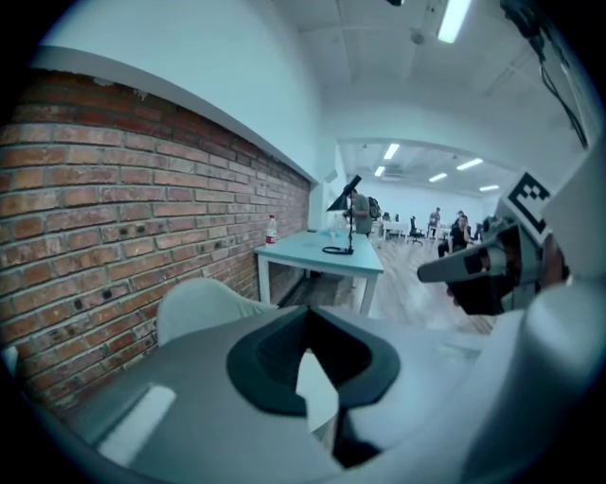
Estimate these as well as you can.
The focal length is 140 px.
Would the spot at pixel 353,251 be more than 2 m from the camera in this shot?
No.
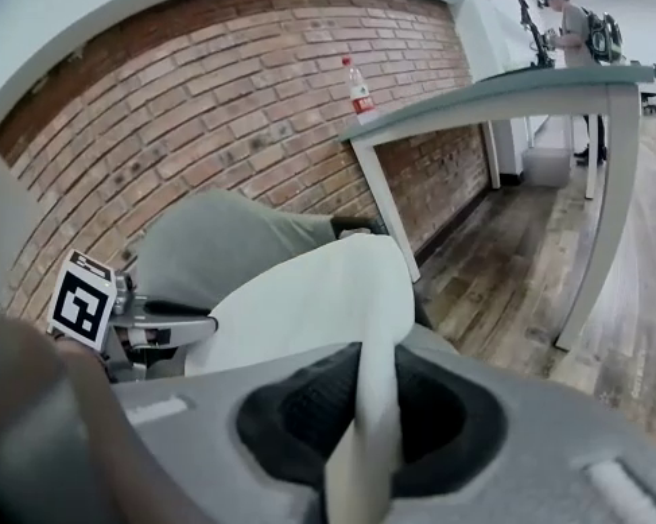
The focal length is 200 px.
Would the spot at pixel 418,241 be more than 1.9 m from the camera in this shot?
No.
